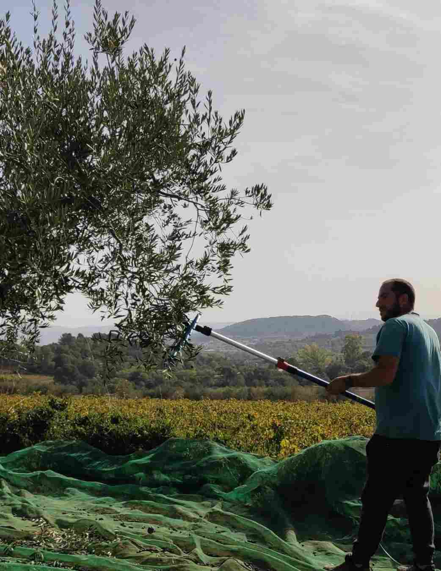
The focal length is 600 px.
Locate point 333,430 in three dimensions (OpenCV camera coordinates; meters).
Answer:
(2.02, 2.60, 10.70)

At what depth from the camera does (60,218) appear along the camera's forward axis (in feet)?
18.9

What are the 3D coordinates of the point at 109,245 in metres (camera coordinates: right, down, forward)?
(-1.39, -0.50, 7.49)

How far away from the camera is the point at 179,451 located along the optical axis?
9.80 m

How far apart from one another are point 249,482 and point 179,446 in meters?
1.80

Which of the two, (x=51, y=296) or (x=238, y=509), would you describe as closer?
(x=51, y=296)

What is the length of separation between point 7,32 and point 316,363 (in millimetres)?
48244

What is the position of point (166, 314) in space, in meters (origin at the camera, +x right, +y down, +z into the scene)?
(-0.65, 0.35, 7.22)

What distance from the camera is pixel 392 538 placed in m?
7.48

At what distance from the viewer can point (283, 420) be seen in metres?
11.0

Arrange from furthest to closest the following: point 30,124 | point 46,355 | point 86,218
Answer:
point 46,355 > point 86,218 > point 30,124

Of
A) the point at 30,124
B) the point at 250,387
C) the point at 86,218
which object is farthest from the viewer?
the point at 250,387

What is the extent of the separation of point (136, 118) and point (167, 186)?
47.6 inches

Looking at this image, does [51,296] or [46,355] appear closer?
[51,296]

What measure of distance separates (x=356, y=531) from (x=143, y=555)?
114 inches

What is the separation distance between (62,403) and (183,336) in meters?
7.13

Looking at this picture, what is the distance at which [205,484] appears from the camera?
9062mm

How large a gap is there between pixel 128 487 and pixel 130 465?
75 centimetres

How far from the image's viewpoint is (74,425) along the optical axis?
40.6ft

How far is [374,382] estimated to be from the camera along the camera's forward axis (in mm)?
5324

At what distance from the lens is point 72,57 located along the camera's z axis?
25.5 ft

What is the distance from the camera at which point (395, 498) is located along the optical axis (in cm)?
555

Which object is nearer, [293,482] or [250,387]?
[293,482]
